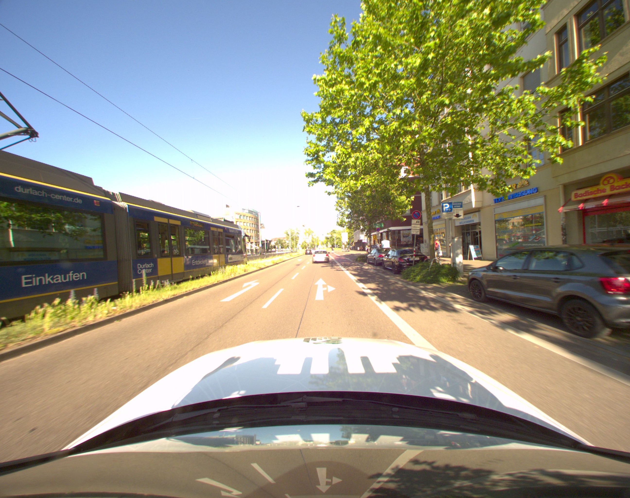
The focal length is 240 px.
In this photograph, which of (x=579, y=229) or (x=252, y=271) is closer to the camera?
(x=579, y=229)

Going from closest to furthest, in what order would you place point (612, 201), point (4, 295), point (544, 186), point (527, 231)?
point (4, 295), point (612, 201), point (544, 186), point (527, 231)

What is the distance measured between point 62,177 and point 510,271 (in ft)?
34.7

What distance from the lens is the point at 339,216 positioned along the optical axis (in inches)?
973

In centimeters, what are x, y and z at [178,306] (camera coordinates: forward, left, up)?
(632, 378, -156)

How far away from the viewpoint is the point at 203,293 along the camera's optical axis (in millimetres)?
8131

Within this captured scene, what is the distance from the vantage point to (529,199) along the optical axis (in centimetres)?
1261

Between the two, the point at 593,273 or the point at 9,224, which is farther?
the point at 9,224

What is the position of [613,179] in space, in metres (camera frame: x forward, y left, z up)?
(8.51, -10.61, 2.44)

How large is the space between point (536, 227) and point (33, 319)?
736 inches

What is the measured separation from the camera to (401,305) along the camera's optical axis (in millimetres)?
6091

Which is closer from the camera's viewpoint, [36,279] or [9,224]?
[36,279]

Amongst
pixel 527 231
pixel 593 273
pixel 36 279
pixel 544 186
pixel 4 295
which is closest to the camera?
pixel 593 273

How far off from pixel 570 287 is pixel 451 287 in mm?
4618

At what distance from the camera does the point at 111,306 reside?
5.51 metres

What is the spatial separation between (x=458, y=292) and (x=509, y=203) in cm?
1039

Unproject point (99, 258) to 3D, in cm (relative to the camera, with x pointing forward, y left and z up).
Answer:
(615, 574, -27)

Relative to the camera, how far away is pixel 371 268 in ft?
56.2

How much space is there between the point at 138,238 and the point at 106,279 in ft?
5.33

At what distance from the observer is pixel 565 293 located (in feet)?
13.6

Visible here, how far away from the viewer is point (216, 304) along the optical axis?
6.56 m

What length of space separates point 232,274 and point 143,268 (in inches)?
206

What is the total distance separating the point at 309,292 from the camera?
26.3 feet
